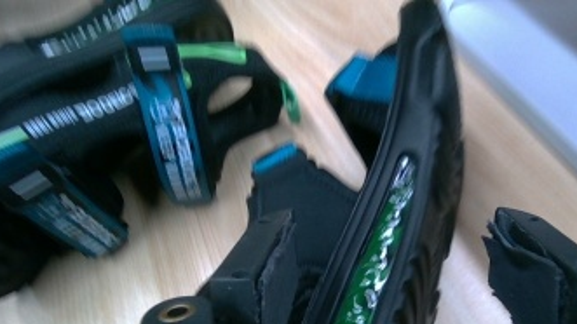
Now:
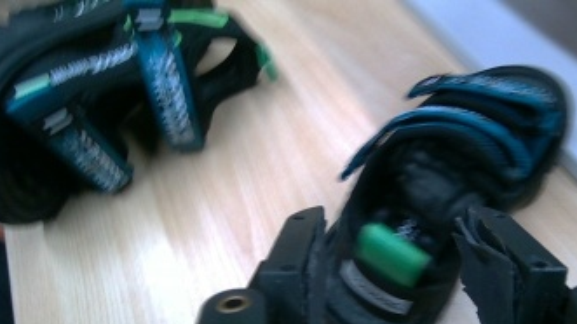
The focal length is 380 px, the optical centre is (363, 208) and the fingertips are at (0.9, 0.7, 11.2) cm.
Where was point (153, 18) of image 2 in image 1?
[156, 57]
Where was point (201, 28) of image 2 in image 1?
[215, 65]
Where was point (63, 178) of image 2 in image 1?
[41, 241]
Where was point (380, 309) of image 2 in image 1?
out of view
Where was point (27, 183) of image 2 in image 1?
out of view
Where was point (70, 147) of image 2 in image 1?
[48, 213]
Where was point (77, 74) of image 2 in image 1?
[60, 125]
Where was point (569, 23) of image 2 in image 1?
out of view
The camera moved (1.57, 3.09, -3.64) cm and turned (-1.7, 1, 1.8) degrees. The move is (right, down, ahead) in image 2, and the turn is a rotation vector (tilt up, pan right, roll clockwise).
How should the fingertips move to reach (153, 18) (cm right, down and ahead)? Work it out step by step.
Match in image 1: (156, 57)
Lens distortion: small
With the camera's turn undone = (156, 57) rotated by (1.7, -1, -1.8) degrees = (140, 49)
Shift in y = 49 - 18 = 31 px
Pixels from centre = 49 - 208 = -159 px
Depth = (focal length * move down - pixels from centre * move ahead) / shift = (380 * 3.09 - (-159) * (-3.64)) / 31 = (1174.2 - 578.76) / 31 = 595.44 / 31 = 19.2 cm
Right of the camera: about -10.8 cm
Down from the camera: about -9.8 cm
Offset = (right, down, depth) - fingertips = (-10.8, -9.8, 19.2) - (0.9, 0.7, 11.2) = (-11.7, -10.5, 8.0) cm
If I closed now, would that point be between the fingertips? no
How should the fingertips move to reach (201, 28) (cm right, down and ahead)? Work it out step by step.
Match in image 1: (215, 65)
Lens distortion: small
With the camera's turn undone = (215, 65) rotated by (1.7, -1, -1.8) degrees = (201, 56)
Shift in y = 56 - 28 = 28 px
Pixels from centre = 56 - 208 = -152 px
Depth = (focal length * move down - pixels from centre * move ahead) / shift = (380 * 3.09 - (-152) * (-3.64)) / 28 = (1174.2 - 553.28) / 28 = 620.92 / 28 = 22.2 cm
Right of the camera = (x - centre x) * depth / focal length = (201 - 363) * 22.2 / 380 = -9.5 cm
Down from the camera = (y - centre y) * depth / focal length = (28 - 208) * 22.2 / 380 = -10.5 cm
Offset = (right, down, depth) - fingertips = (-9.5, -10.5, 22.2) - (0.9, 0.7, 11.2) = (-10.4, -11.2, 11.0) cm
If I closed now, would that point be between the fingertips? no
